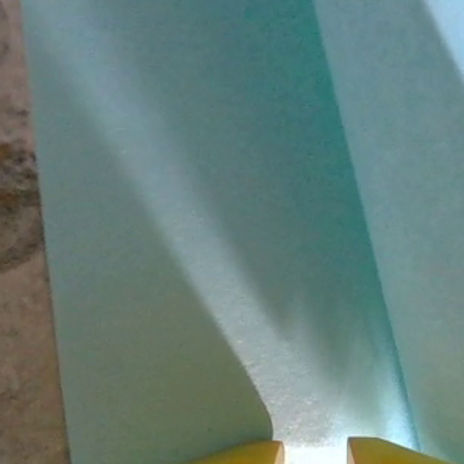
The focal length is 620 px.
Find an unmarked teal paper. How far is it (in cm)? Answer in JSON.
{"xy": [224, 322], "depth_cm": 7.4}
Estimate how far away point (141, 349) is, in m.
0.07
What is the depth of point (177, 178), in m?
0.06
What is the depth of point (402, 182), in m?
0.08
